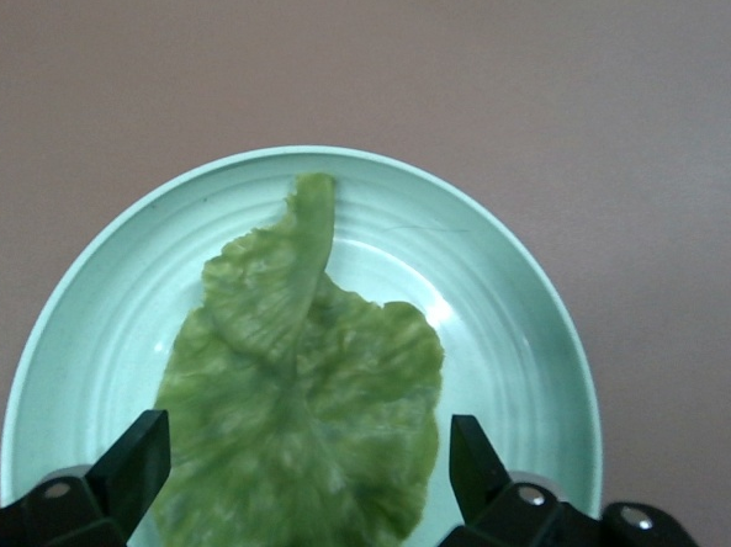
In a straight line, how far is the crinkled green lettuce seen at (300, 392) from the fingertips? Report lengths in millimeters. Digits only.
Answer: 16
